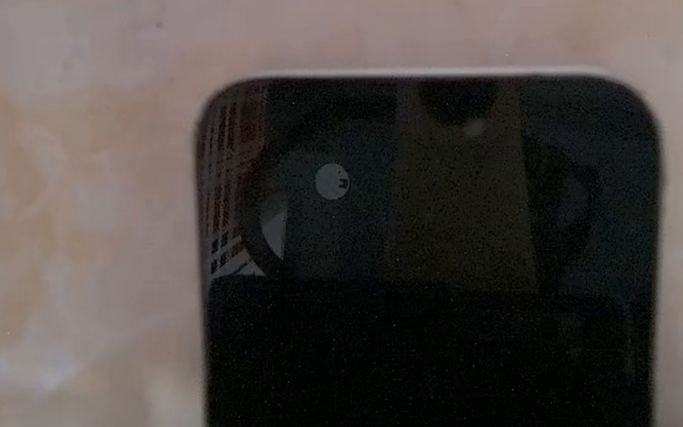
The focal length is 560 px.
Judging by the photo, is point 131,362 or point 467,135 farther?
point 131,362

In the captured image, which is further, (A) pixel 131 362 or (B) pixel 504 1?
(A) pixel 131 362

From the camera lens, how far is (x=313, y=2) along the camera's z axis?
8.9 cm

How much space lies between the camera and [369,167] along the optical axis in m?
0.087

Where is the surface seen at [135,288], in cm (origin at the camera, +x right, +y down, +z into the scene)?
(-3.4, 1.1, 10.4)

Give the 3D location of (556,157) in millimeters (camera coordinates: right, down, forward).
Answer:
(33, -8, 81)

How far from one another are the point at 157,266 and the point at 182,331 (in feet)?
0.037

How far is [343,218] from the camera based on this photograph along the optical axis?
8.9 cm

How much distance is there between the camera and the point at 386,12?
0.286ft

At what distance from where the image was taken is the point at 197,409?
105mm

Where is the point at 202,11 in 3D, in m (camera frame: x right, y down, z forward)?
(-0.022, -0.031, 0.093)

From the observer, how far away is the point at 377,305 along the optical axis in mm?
90

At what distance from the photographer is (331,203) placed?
89mm

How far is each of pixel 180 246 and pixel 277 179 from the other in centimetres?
2.2

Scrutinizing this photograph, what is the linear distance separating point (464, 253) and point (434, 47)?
0.031 metres

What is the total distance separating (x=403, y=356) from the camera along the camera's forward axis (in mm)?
91

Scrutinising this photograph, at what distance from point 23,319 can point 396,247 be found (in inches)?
2.66

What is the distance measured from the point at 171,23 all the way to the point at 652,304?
8.7cm

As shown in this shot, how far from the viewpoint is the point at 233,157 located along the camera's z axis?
0.092 metres

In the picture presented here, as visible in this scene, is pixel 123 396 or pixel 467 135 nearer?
pixel 467 135

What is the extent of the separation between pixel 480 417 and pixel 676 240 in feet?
0.135
